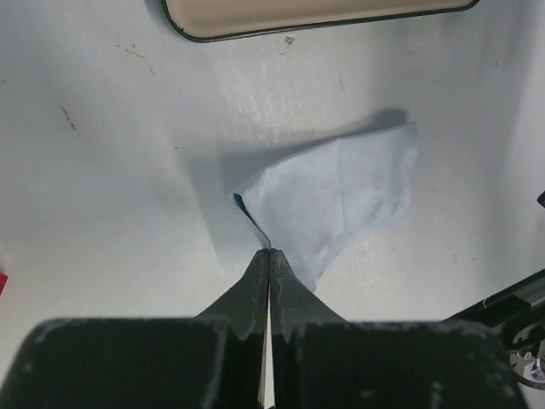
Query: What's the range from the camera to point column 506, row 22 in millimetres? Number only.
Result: 208
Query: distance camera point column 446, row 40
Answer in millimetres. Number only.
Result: 197
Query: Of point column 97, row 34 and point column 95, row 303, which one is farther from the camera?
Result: point column 95, row 303
